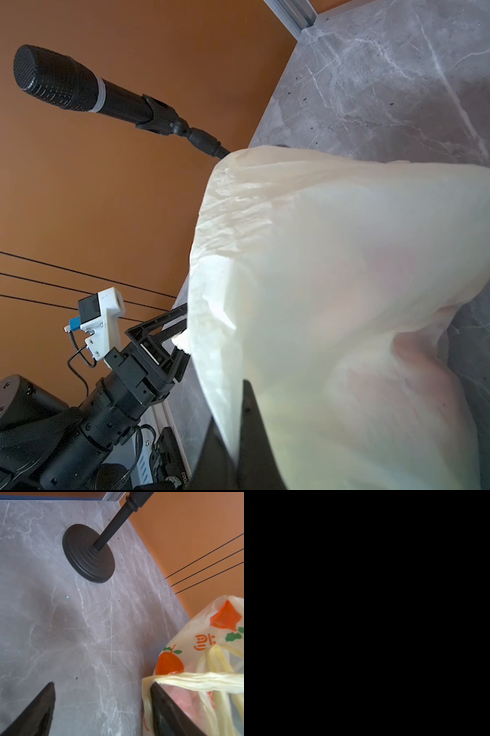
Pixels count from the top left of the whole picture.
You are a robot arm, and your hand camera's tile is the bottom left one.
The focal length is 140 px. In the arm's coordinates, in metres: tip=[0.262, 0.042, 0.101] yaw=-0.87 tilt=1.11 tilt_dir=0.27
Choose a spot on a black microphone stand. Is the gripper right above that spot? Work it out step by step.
Black microphone stand: at (87, 555)
Spot straight below the gripper: (53, 689)
Offset right in the picture ~ 0.021 m
Offset up in the picture ~ 0.200 m
Picture right, in the arm's axes = (cos(yaw), sin(yaw)) = (cos(-0.87), sin(-0.87)) = (0.645, -0.764)
Picture up, in the arm's axes = (-sin(yaw), cos(yaw)) = (0.764, 0.645)
Move = offset right * picture right + offset up * picture up = 0.021 * (0.645, -0.764) + 0.200 * (0.764, 0.645) = (0.166, 0.113) m
Target = tip + move = (0.262, 0.042) + (0.166, 0.113) = (0.428, 0.155) m
Length of the move = sqrt(0.166**2 + 0.113**2) = 0.201 m
Lined up (within 0.02 m)? 0.201 >= 0.02, so no
